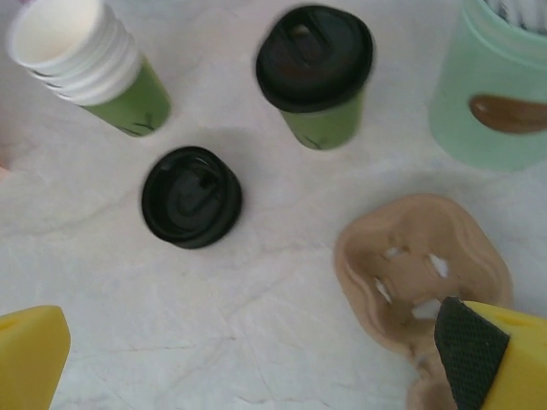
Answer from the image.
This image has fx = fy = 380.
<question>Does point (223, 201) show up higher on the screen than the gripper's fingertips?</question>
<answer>yes</answer>
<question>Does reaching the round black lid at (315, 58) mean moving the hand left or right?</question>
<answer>right</answer>
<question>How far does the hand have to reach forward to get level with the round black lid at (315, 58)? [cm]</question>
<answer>20.6</answer>
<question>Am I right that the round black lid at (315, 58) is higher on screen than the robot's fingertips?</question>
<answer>yes</answer>
